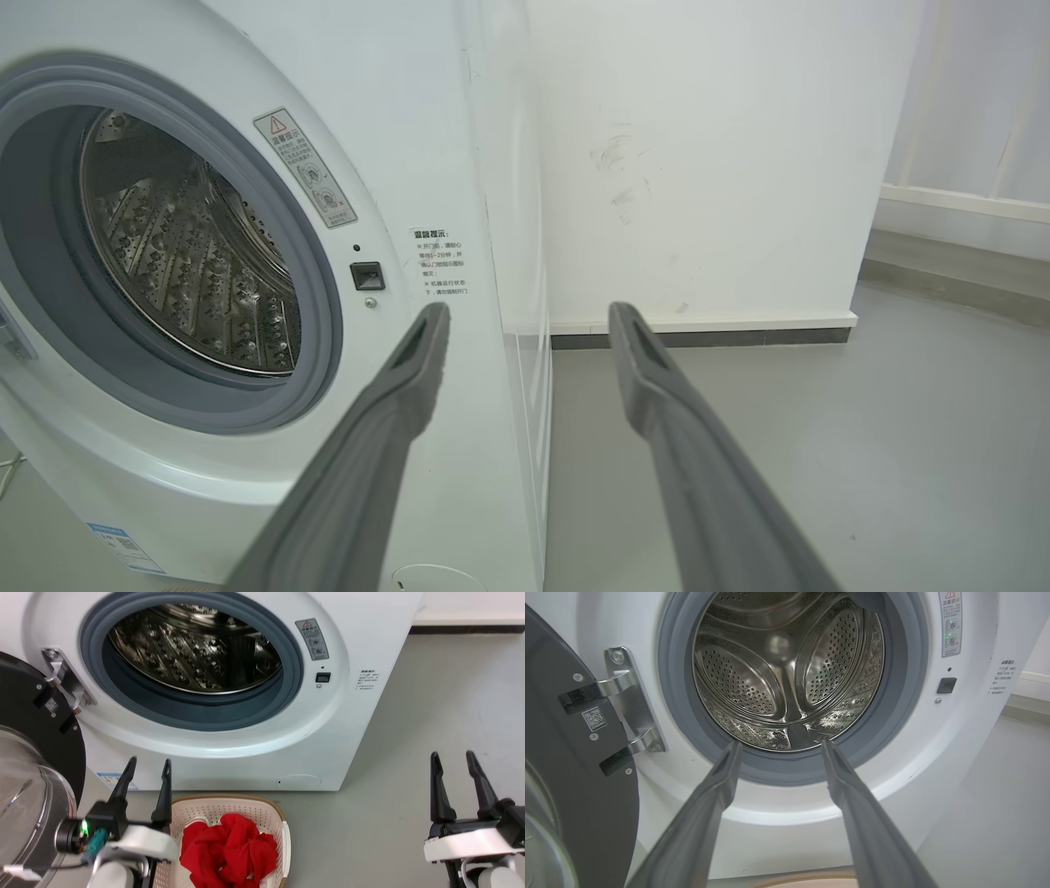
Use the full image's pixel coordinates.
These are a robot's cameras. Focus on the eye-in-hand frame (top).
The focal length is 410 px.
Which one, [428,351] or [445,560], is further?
[445,560]

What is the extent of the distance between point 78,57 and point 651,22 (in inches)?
30.49

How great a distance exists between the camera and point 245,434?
0.411 meters

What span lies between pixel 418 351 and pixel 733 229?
911 mm

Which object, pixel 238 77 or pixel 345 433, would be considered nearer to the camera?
pixel 345 433

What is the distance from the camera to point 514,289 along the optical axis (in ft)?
1.099

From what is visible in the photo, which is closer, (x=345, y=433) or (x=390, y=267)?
(x=345, y=433)

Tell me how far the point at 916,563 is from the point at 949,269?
3.294 feet

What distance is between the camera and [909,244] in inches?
49.61

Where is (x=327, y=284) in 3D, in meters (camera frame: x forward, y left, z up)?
(0.318, 0.154, 0.005)

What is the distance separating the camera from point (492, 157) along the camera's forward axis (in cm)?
28.0

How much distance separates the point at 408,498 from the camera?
1.303 ft

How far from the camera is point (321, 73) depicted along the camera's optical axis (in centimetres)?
22.7

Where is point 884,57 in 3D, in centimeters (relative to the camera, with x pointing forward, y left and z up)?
(69.4, -65.1, 41.9)

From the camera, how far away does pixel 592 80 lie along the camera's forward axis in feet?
2.518

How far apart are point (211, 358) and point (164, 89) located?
0.354m

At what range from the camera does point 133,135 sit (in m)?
0.516
